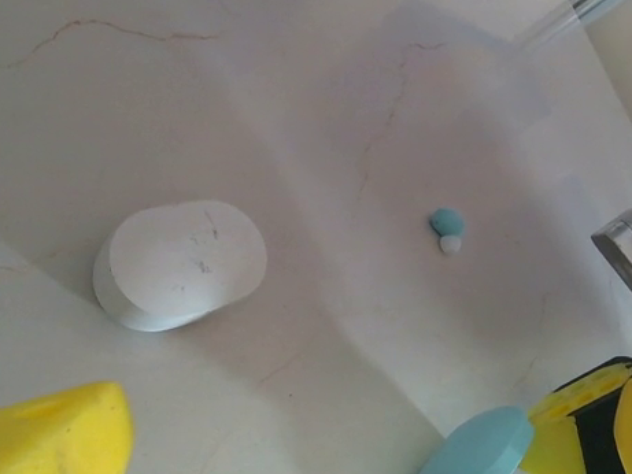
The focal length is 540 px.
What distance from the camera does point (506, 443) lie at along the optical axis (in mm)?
208

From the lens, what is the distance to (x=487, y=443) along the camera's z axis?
0.703 feet

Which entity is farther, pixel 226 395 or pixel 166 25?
pixel 166 25

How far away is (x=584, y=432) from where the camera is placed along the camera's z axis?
208 mm

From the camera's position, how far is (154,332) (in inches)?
7.80

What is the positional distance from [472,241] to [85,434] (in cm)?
29.1

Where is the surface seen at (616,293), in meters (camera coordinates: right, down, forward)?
(0.257, 0.049, 0.443)

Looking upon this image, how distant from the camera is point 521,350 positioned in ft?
1.07

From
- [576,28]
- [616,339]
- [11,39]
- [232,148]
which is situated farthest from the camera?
[576,28]

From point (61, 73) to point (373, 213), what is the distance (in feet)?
0.53

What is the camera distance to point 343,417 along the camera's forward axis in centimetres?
23.1

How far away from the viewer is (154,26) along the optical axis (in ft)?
0.83

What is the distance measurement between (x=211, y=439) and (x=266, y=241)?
8.5 cm

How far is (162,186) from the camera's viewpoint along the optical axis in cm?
22.3

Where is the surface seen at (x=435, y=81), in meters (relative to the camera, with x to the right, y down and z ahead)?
(0.090, -0.118, 0.397)

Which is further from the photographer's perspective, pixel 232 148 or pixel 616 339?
pixel 616 339

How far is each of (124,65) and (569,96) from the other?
510 mm

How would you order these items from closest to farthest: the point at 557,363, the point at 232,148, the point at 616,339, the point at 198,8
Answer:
the point at 232,148 → the point at 198,8 → the point at 557,363 → the point at 616,339

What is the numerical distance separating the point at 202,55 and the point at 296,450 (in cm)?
18.5

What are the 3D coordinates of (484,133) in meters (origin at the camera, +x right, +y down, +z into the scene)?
(0.133, -0.082, 0.413)

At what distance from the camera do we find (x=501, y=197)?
0.39 metres

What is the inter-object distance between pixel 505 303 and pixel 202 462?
0.22 metres
